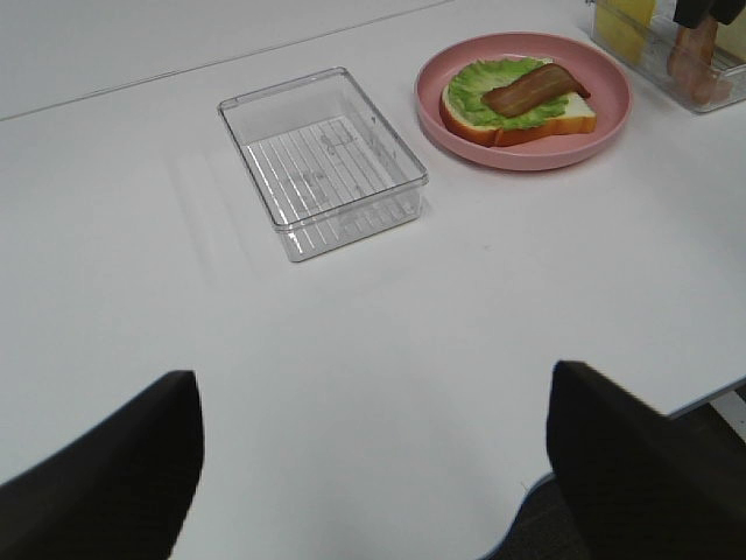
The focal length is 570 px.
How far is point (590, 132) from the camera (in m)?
0.556
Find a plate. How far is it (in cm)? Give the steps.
Position in the image: (553, 152)
Endpoints: (417, 100), (631, 100)
Size in pixels = 631 - 417 = 214 px
Physical size ≈ 20.3 cm
Distance = focal length × physical size / size in pixels = 570 × 20.3 / 214 = 54.1 cm
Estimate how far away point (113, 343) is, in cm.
43.2
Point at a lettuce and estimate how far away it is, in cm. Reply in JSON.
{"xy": [480, 76], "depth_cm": 59.2}
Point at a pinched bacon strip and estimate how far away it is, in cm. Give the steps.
Position in the image: (548, 82)
Endpoints: (483, 102), (574, 78)
Size in pixels = √((574 - 483)² + (102 - 78)²) = 94 px
Physical size ≈ 9.2 cm
Distance = focal length × physical size / size in pixels = 570 × 9.2 / 94 = 55.8 cm
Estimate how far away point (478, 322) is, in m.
0.427
